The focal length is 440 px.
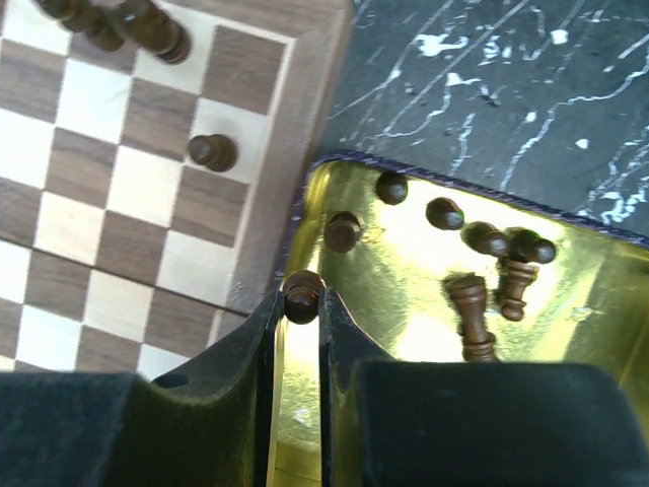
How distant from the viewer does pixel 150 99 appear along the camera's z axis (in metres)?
0.190

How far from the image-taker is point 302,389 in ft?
0.741

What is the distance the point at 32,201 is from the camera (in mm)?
201

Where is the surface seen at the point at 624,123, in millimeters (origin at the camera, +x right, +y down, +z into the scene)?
(137, -55, 199)

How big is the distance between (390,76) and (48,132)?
15.7 cm

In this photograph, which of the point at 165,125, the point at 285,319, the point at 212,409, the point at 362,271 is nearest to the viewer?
the point at 212,409

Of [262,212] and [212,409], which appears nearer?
[212,409]

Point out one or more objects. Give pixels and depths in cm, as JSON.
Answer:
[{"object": "gold tin", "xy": [603, 294], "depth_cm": 20.7}, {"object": "board", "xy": [46, 203], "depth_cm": 20.1}]

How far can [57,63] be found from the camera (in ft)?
0.625

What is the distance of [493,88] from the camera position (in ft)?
0.661

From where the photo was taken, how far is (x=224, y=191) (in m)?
0.193

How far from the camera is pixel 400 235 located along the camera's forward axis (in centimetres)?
21.0

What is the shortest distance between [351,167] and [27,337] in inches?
6.97

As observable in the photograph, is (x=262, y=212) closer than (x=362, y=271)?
Yes

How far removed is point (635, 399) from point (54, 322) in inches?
10.82

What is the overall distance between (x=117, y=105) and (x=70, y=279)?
3.30 inches

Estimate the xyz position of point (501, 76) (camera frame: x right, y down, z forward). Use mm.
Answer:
(81, -76, 200)

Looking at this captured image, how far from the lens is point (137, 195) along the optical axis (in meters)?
0.196
